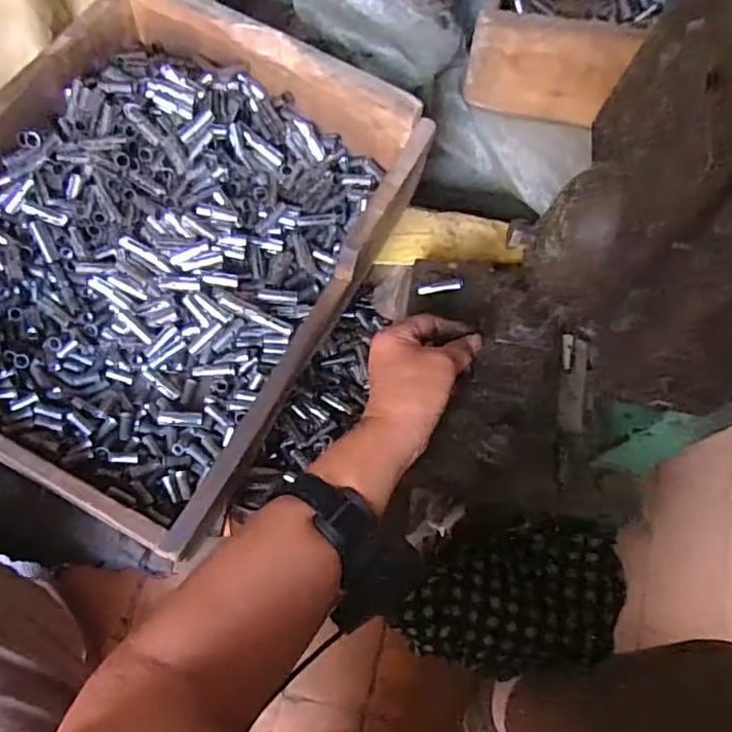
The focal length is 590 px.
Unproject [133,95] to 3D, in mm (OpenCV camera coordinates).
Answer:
(-213, -244, 535)

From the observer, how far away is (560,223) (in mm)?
343

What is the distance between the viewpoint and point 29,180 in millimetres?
517

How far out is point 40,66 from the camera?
20.24 inches

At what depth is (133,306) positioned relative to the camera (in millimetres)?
517

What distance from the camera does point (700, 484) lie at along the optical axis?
951mm

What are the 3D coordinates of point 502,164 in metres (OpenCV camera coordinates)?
(0.145, -0.217, 0.683)

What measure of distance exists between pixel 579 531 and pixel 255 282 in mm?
362

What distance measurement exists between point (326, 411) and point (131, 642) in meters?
0.343

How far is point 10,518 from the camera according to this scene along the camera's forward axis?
0.462 meters

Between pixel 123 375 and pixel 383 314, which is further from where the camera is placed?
pixel 383 314

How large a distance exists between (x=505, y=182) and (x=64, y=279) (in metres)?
0.492

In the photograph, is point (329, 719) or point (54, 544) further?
point (329, 719)

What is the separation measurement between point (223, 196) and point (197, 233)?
0.045 m

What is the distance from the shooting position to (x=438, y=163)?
764 millimetres

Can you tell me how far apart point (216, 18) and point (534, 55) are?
30.9 cm

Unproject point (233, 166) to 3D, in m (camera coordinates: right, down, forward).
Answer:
(-0.125, -0.183, 0.552)

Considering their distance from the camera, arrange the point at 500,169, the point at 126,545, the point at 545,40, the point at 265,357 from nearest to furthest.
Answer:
the point at 126,545 < the point at 265,357 < the point at 545,40 < the point at 500,169

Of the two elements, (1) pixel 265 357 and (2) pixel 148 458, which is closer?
(2) pixel 148 458

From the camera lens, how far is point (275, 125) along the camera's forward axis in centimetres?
57.7

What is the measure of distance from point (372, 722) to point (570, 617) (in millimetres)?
389

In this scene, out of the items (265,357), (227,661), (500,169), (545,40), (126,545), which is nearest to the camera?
(227,661)

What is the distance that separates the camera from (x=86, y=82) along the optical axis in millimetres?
540
